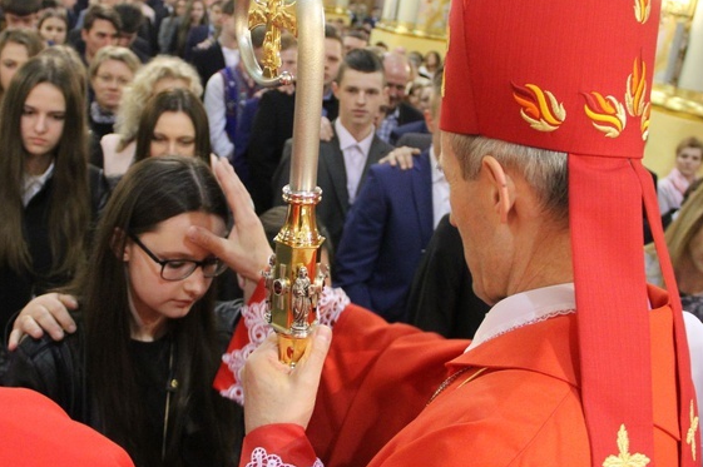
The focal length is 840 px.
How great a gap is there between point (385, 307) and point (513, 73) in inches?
82.6

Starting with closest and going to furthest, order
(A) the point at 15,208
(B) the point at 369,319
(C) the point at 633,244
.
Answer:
1. (C) the point at 633,244
2. (B) the point at 369,319
3. (A) the point at 15,208

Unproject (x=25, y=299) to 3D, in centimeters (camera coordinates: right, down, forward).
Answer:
(-103, 21, 263)

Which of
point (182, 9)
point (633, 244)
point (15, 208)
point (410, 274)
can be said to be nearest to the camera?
point (633, 244)

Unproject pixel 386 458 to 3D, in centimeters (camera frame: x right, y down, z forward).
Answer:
(5, 32, 121)

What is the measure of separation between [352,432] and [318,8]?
86 centimetres

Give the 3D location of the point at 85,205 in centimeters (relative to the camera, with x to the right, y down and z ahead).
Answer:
(-90, -9, 281)

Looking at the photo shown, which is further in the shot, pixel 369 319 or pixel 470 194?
pixel 369 319

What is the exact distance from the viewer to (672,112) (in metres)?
6.02

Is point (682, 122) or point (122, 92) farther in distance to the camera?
point (682, 122)

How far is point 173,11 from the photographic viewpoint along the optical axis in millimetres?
12896

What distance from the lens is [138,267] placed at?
1.90m

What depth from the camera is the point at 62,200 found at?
9.11ft

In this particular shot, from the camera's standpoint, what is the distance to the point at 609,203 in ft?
4.02

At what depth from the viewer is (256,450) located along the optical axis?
1.27 meters

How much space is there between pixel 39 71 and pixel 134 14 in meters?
3.24

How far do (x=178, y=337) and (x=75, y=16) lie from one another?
36.0ft

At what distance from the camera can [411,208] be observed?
3.24 metres

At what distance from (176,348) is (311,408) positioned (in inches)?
29.4

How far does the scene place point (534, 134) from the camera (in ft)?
4.15

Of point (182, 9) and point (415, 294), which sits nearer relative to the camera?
point (415, 294)

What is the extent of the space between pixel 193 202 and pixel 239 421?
548 mm

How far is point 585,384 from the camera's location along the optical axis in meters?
1.16
